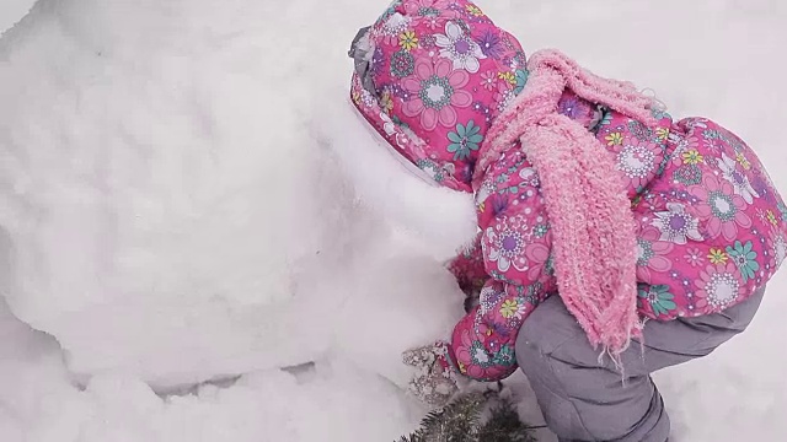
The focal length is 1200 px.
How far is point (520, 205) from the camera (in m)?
1.469
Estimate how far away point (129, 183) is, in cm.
177.4
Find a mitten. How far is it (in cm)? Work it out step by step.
Location: (432, 373)
Opposite edges: (423, 346), (442, 405)
Size in the image = √((442 - 423)² + (405 - 346)²) = 62 px
Actual size ≈ 8.6 cm
Distance from the camera = focal length × actual size / size in the image = 1200 × 8.6 / 62 = 166.5 cm
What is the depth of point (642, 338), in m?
1.462
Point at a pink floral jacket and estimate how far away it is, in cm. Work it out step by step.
Location: (674, 222)
Opposite edges: (460, 284), (770, 183)
Size in the image = √((770 - 460)² + (284 - 183)²) = 326 px
Actual size ≈ 40.0 cm
Distance from the camera = focal length × actual size / size in the image = 1200 × 40.0 / 326 = 147.2 cm
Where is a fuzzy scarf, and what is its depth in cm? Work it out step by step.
Location: (579, 193)
Opposite edges: (542, 50), (616, 357)
Size in the image = √((616 - 542)² + (357 - 50)²) = 316 px
Actual size ≈ 38.4 cm
Distance from the camera = focal length × actual size / size in the image = 1200 × 38.4 / 316 = 145.8 cm
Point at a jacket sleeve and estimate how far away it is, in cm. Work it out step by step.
Location: (506, 270)
Opposite edges: (486, 378), (523, 155)
Size in the image = √((523 - 486)² + (378 - 155)²) = 226 px
Actual size ≈ 28.3 cm
Distance from the camera = focal length × actual size / size in the image = 1200 × 28.3 / 226 = 150.3 cm
